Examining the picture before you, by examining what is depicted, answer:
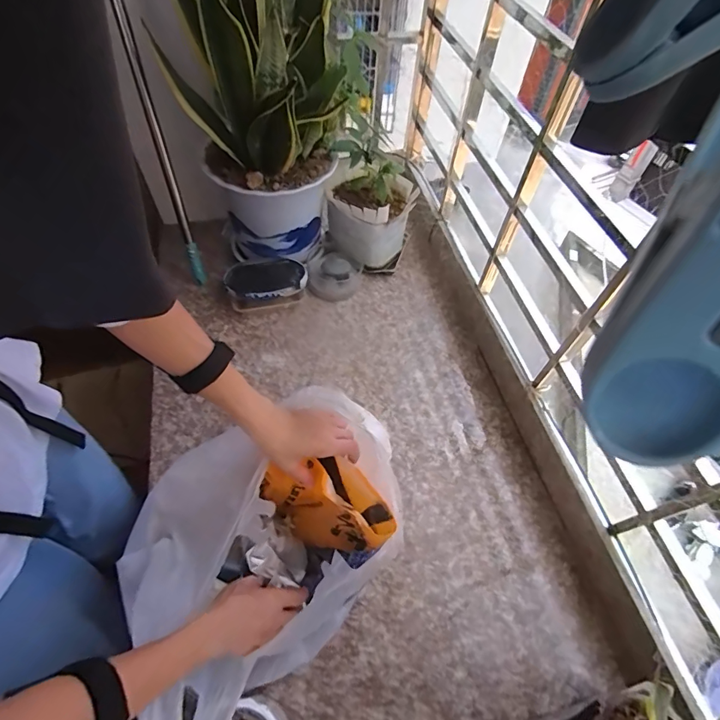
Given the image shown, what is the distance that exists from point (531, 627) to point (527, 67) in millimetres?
871

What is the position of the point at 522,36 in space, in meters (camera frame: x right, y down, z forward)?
(0.254, -0.506, 0.648)

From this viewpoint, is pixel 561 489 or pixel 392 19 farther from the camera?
pixel 392 19

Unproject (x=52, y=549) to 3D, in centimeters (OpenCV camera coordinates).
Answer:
(-41.9, 25.7, 56.4)

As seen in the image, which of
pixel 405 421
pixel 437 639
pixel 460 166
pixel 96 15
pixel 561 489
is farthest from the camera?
pixel 460 166

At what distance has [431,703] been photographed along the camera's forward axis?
57.5cm

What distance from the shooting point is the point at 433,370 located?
892 millimetres

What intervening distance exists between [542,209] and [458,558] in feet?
1.991

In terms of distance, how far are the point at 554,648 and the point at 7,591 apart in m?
0.741

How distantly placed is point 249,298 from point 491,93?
0.616m

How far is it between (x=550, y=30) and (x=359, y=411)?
2.011ft

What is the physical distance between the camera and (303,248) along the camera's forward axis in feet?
3.224

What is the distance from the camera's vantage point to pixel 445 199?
1019 mm

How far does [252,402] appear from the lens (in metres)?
0.475

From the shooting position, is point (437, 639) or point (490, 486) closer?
point (437, 639)

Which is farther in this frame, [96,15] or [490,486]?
[490,486]

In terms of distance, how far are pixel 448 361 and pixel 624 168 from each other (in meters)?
0.470

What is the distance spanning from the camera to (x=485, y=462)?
30.81 inches

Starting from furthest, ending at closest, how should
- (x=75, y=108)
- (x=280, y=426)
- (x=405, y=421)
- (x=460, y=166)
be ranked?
1. (x=460, y=166)
2. (x=405, y=421)
3. (x=280, y=426)
4. (x=75, y=108)

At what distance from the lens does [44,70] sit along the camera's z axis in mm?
153

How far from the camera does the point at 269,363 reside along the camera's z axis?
0.862 m

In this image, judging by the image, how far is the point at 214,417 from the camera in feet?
2.599

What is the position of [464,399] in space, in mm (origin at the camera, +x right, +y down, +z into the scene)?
(216, 81, 858)
